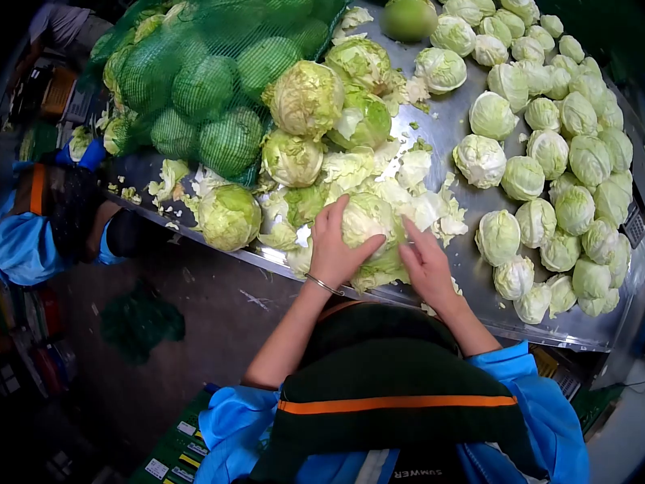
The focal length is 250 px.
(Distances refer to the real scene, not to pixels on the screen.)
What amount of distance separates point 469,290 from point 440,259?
228mm

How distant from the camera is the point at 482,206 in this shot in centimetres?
45.1

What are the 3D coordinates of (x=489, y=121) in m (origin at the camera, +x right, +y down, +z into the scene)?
(0.319, -0.235, 0.359)

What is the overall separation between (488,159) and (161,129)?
1.935ft

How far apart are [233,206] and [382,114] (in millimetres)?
289

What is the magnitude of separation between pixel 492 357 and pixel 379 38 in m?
0.685

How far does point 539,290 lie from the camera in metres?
0.384

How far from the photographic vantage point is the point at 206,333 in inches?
53.69

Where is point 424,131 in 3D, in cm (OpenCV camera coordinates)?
(21.1, -23.1, 45.1)

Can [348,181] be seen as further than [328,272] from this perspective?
Yes

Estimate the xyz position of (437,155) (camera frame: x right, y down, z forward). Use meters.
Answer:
(0.237, -0.181, 0.454)

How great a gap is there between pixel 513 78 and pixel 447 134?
0.221 metres

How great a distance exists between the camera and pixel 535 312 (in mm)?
380

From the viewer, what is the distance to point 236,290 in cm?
140.4

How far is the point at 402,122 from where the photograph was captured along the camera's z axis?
45.2 cm

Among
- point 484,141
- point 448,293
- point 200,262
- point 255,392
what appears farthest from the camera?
point 200,262

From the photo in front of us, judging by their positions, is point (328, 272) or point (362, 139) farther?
point (362, 139)

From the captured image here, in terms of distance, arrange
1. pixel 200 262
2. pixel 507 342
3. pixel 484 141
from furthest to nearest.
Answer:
1. pixel 200 262
2. pixel 507 342
3. pixel 484 141

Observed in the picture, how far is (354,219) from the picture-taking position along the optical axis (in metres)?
0.363

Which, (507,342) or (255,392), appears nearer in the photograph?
(255,392)

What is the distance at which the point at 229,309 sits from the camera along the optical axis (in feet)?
4.482

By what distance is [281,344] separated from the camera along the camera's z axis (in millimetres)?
305

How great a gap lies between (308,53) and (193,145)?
0.269 metres
